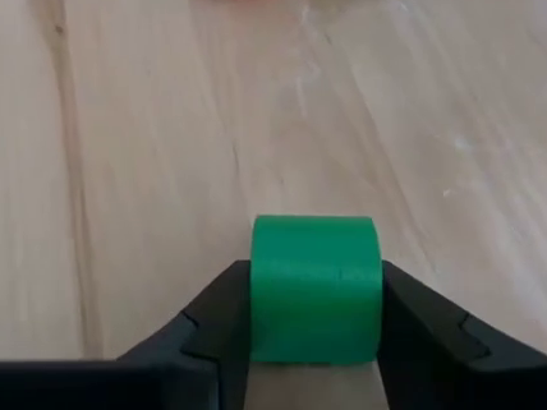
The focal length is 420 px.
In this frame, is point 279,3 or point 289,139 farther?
point 279,3

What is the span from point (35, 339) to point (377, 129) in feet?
0.382

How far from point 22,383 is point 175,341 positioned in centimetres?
3.0

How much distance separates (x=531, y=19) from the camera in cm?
14.7

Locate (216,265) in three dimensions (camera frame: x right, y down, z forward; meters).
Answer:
(-0.016, 0.017, 0.117)

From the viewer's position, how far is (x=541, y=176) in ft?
0.407

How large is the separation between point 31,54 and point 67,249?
0.254ft

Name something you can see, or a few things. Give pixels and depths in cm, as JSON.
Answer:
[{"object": "green block", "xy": [315, 288], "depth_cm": 8.9}]

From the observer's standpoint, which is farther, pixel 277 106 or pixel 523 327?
pixel 277 106

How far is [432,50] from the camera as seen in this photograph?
0.143 meters

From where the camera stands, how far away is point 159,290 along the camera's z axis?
0.115 metres

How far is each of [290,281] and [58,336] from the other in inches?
2.69

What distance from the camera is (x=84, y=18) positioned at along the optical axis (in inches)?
6.02

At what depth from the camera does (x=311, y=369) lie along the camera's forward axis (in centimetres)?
10.6

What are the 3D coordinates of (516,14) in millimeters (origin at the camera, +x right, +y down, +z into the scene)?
(88, -69, 148)

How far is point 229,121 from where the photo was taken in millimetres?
134

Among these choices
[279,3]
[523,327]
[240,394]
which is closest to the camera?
[240,394]

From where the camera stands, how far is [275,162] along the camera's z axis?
0.128 m
